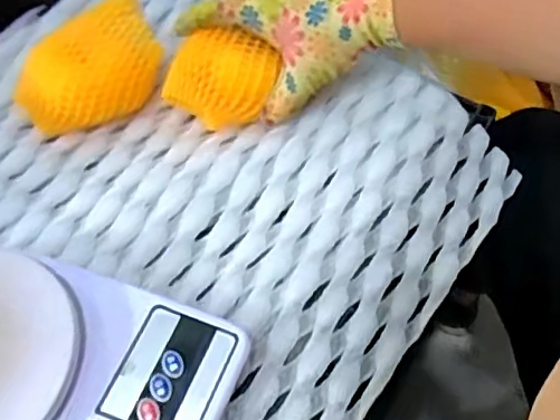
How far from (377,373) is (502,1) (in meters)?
0.244

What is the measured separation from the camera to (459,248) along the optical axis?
1.461ft

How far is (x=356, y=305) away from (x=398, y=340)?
0.116 feet

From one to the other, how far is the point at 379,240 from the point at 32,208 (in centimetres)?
24.3

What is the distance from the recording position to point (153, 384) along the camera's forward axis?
1.232 feet

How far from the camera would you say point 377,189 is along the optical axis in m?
0.457

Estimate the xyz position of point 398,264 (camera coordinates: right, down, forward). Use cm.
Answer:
(8.1, 3.7, 43.2)

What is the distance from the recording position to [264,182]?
0.472 m

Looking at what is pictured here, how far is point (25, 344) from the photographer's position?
1.228 ft

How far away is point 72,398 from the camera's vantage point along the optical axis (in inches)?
14.38

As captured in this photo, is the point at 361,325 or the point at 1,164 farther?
the point at 1,164

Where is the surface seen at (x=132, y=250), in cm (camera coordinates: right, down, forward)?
(-9.7, 2.7, 45.0)

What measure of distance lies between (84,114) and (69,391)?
8.20 inches

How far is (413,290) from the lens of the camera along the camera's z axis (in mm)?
426

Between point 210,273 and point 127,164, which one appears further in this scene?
point 127,164

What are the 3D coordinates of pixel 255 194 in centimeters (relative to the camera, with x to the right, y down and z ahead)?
(-1.6, -1.1, 46.9)

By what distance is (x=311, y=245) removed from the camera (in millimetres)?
440

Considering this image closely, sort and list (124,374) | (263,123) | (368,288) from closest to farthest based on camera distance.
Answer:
(124,374) → (368,288) → (263,123)

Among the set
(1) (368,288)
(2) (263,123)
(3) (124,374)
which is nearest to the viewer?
(3) (124,374)

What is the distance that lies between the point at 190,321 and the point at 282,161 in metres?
0.141

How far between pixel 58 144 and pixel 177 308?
188 mm

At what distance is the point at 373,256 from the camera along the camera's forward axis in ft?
1.421
